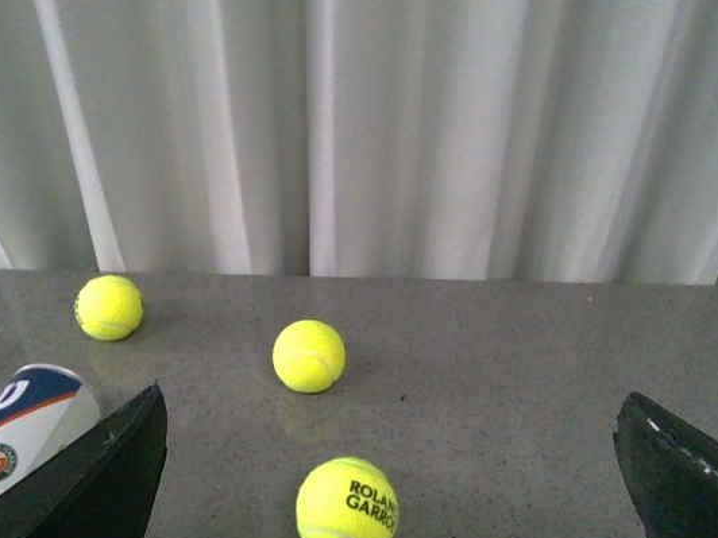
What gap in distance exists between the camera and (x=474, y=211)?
26.26 inches

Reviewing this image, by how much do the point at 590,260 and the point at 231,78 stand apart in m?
0.496

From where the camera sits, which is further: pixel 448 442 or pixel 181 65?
pixel 181 65

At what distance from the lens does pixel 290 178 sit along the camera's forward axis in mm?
672

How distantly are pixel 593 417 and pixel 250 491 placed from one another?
0.314 m

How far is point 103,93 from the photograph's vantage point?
0.585 metres

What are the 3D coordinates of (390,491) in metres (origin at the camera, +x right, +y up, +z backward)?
(0.021, -0.149, -0.354)

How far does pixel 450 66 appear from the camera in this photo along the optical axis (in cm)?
59.9

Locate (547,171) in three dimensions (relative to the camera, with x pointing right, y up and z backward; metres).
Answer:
(0.237, 0.122, -0.688)

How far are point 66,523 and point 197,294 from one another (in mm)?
617

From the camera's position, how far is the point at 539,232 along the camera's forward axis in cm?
72.9

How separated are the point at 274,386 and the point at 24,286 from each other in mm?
387

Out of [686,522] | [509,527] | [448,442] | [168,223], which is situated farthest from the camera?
[168,223]

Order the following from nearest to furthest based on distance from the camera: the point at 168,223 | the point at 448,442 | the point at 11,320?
the point at 448,442
the point at 11,320
the point at 168,223

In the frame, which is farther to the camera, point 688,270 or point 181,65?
point 688,270

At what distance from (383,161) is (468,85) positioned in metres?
0.129

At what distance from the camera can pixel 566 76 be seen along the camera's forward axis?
626 mm

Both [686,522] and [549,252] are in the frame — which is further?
[549,252]

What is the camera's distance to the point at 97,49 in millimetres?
563

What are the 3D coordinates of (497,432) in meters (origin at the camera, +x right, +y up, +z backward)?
(0.121, -0.144, -0.472)

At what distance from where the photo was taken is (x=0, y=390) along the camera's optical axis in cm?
49.8

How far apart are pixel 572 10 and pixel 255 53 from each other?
1.125ft

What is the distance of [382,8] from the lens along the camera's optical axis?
0.564 meters
